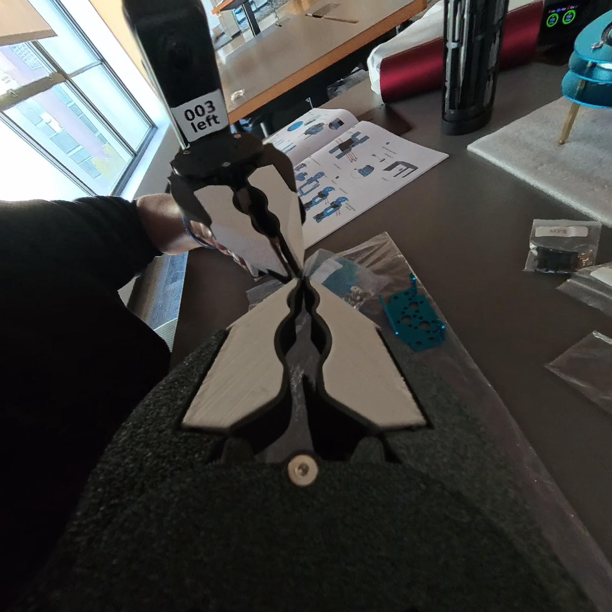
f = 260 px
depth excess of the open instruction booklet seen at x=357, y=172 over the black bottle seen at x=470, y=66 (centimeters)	10
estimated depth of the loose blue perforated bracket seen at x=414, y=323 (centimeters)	22
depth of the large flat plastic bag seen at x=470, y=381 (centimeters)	18
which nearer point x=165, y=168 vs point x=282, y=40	point x=282, y=40
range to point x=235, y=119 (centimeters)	89
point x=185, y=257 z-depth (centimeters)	209
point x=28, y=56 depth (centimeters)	226
